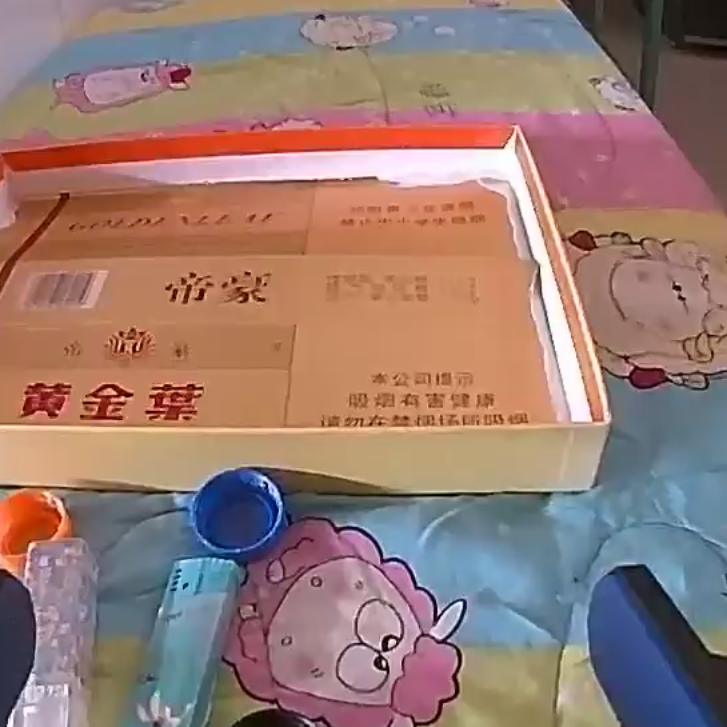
Sweeping your gaze from the left side of the picture, which of the orange cap at pixel [32, 515] or the blue cap at pixel [240, 508] would you notice later? -> the blue cap
Put a dot at the midpoint of the orange cap at pixel [32, 515] and the blue cap at pixel [240, 508]: is the blue cap at pixel [240, 508] to the dot's right or left? -> right
